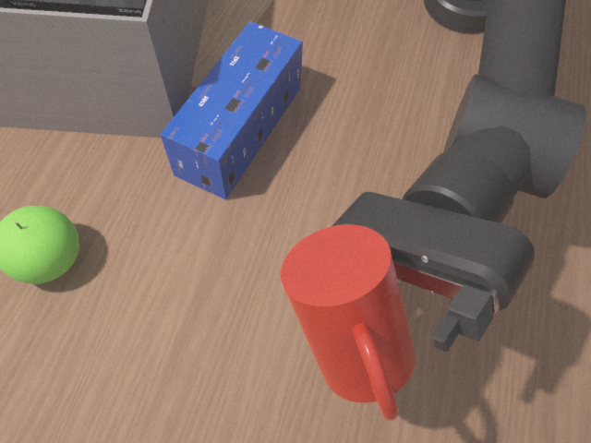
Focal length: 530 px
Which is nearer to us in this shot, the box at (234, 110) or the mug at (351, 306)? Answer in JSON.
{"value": "mug"}
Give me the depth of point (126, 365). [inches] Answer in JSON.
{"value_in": 19.2}
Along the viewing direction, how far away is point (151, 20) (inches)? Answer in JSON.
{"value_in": 18.7}
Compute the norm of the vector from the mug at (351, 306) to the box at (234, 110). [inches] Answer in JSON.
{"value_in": 11.8}
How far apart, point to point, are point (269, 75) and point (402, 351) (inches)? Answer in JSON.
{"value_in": 13.2}
